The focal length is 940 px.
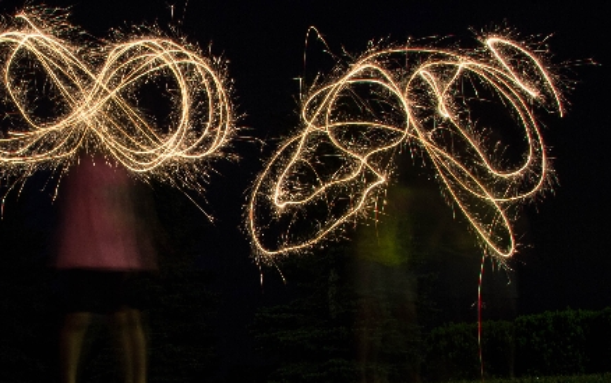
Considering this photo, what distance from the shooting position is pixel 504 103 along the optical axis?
10.9 metres

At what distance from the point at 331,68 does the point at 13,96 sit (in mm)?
3585

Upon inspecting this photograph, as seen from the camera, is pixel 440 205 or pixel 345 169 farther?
pixel 345 169

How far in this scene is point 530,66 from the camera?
1055 centimetres

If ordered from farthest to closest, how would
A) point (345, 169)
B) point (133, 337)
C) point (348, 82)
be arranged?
point (345, 169) → point (348, 82) → point (133, 337)

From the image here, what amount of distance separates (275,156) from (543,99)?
302 centimetres

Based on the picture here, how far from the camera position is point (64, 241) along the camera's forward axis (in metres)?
8.19

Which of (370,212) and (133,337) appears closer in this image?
(133,337)

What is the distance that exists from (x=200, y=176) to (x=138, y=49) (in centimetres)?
152

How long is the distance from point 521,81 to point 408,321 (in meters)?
3.39

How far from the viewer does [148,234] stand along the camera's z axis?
8.64 m

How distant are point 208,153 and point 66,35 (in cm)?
188

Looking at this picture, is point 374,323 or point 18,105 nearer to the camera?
point 18,105

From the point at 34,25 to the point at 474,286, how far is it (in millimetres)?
5474

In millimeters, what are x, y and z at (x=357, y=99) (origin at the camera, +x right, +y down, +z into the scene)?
(643, -1132, 11576)

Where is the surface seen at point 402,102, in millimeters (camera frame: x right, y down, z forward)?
(1028, -947, 9998)

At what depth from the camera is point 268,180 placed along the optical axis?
11.0 metres

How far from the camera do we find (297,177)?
1330 cm

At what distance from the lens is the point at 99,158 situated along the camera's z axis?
8.42 meters

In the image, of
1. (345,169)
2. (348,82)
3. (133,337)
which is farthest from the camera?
(345,169)

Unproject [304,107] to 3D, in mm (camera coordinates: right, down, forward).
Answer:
(-8, -934, 10492)

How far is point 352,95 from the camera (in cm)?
1139

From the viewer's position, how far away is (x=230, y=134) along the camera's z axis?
9.98 meters
